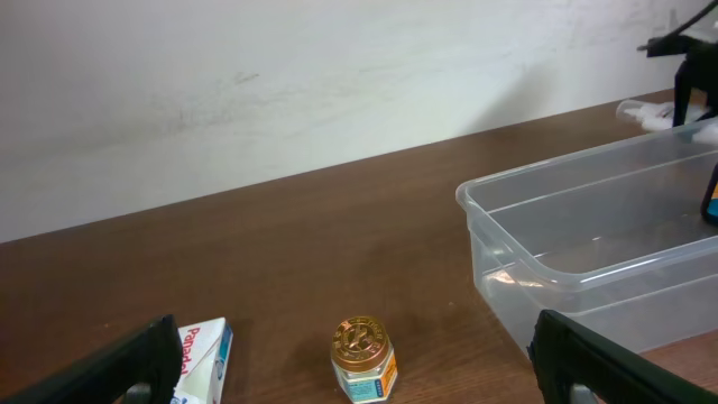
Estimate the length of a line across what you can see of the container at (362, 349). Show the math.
Physical span ≈ 4.0 cm
Edge pixels: (334, 366), (393, 354)
Apparent span = √((393 − 334)² + (366 − 354)²) = 60 px
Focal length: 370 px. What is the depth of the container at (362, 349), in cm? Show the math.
Distance = focal length × physical span / apparent span = 370 × 4.0 / 60 = 24.7 cm
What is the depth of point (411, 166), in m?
0.577
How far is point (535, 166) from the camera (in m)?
0.301
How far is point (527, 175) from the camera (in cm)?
30.2
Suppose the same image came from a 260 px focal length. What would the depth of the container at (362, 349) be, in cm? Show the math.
Distance = focal length × physical span / apparent span = 260 × 4.0 / 60 = 17.3 cm
